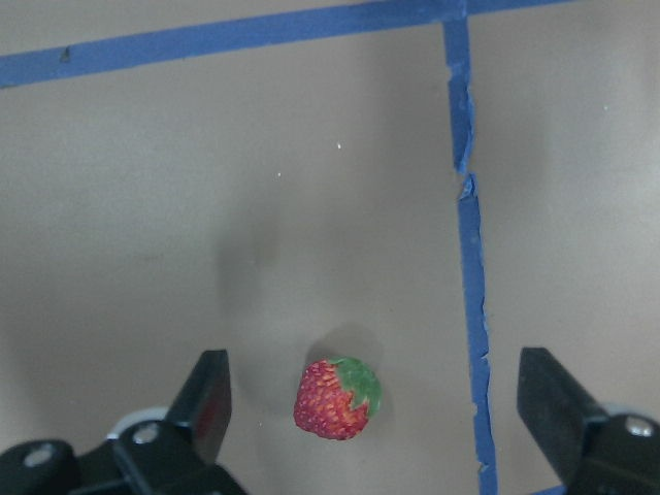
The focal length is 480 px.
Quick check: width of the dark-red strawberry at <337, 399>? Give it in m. 0.032
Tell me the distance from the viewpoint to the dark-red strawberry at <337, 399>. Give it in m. 0.184
